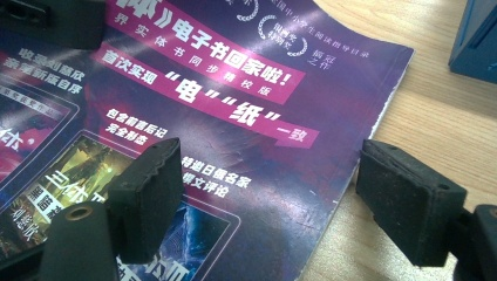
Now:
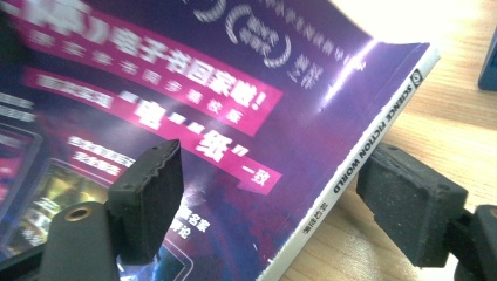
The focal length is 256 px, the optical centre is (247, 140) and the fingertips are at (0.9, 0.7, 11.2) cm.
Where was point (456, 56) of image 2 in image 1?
[429, 38]
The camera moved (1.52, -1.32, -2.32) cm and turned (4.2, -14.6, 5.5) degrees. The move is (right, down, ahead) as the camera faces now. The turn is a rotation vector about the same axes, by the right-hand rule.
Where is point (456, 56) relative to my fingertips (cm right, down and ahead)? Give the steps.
Same point in image 1: (429, 38)
Lens distortion: small
Without the rotation = (429, 38) rotated by (-4.2, 14.6, -5.5) degrees = (529, 13)
Parallax in x = 529 - 456 = 73 px
Pixels from centre = 529 - 247 = 282 px
Depth = (focal length × move right - pixels from centre × move ahead) / parallax = (256 × 1.52 - 282 × (-2.32)) / 73 = (389.12 - (-654.24)) / 73 = 1043.36 / 73 = 14.3 cm
Right of the camera = (x - centre x) × depth / focal length = (456 - 247) × 14.3 / 256 = 11.7 cm
Down from the camera = (y - centre y) × depth / focal length = (56 - 140) × 14.3 / 256 = -4.7 cm
Offset = (right, down, depth) - fingertips = (11.7, -4.7, 14.3) - (0.9, 0.7, 11.2) = (10.8, -5.4, 3.1) cm
If I closed now, would that point be between the fingertips? no
